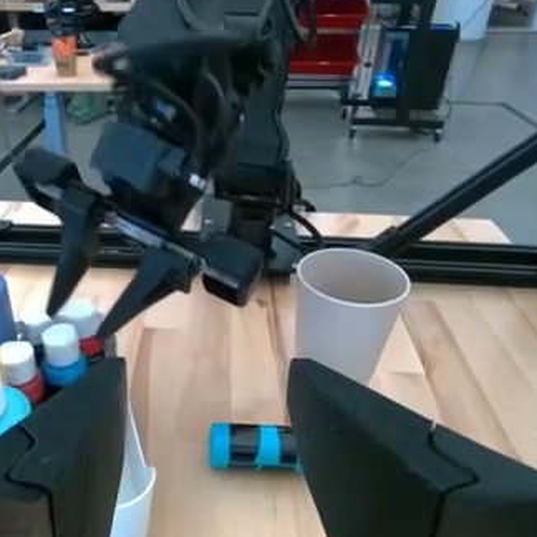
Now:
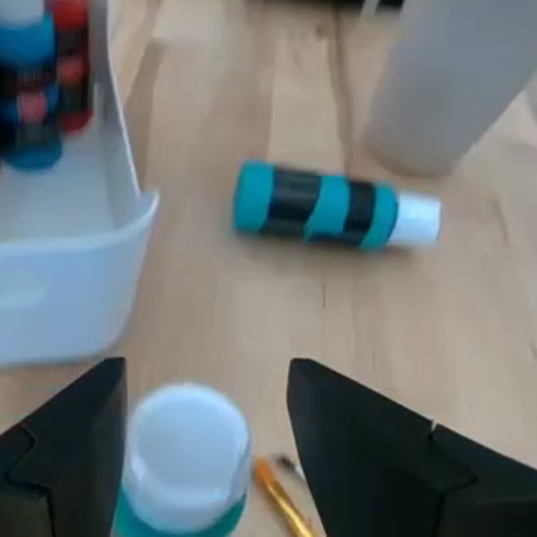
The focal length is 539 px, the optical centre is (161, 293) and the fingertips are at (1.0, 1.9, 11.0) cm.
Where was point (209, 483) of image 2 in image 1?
out of view
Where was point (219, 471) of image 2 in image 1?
out of view
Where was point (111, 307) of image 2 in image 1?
out of view
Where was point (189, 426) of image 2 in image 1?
out of view
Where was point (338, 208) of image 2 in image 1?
[274, 450]
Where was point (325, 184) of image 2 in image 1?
[263, 436]
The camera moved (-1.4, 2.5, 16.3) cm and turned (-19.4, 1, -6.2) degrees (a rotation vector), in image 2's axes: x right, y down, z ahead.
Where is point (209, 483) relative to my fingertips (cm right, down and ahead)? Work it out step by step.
In image 1: out of view, so can't triangulate
Estimated depth ≈ 11.1 cm
Right of the camera = (x − centre x) × depth / focal length = (209 − 161) × 11.1 / 539 = 1.0 cm
Down from the camera = (y − centre y) × depth / focal length = (483 − 293) × 11.1 / 539 = 3.9 cm
Offset = (right, down, depth) − fingertips = (1.0, 3.9, 11.1) − (1.0, 1.9, 11.0) = (0.0, 2.0, 0.1) cm
Between the fingers? no
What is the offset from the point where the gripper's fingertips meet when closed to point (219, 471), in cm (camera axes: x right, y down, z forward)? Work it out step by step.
In image 1: out of view, so can't triangulate
Estimated depth ≈ 11.1 cm
Right of the camera = (x − centre x) × depth / focal length = (219 − 161) × 11.1 / 539 = 1.2 cm
Down from the camera = (y − centre y) × depth / focal length = (471 − 293) × 11.1 / 539 = 3.7 cm
Offset = (right, down, depth) − fingertips = (1.2, 3.7, 11.1) − (1.0, 1.9, 11.0) = (0.2, 1.8, 0.1) cm
Between the fingers? maybe
